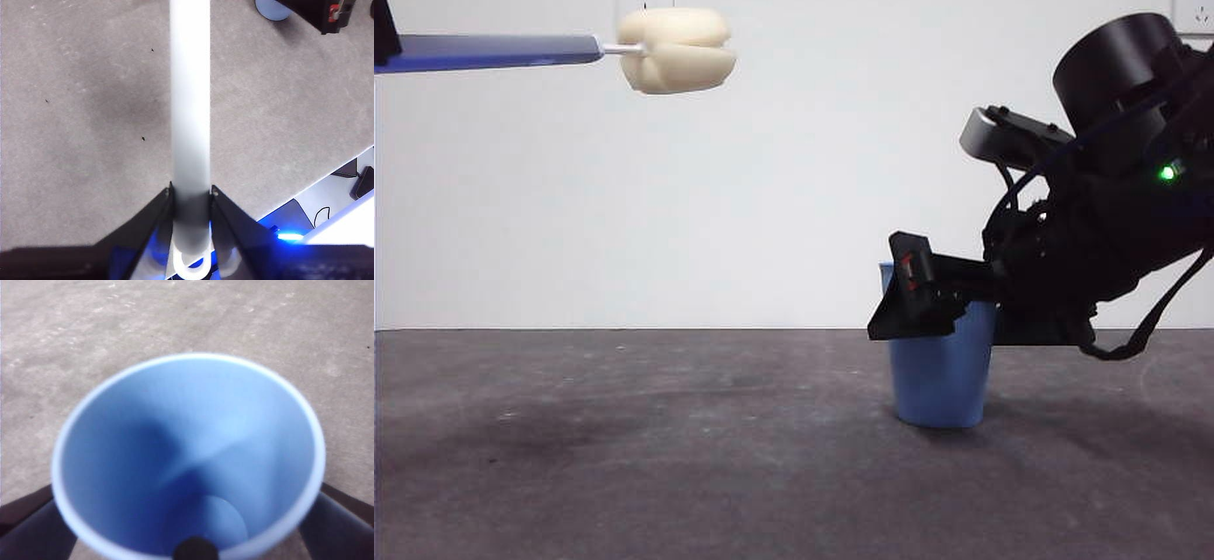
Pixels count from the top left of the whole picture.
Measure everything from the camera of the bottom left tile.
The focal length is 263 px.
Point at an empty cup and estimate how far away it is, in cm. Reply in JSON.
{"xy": [187, 456], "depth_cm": 13.9}
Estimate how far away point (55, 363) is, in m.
0.31
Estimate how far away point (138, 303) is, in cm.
39.5
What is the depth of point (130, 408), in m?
0.11
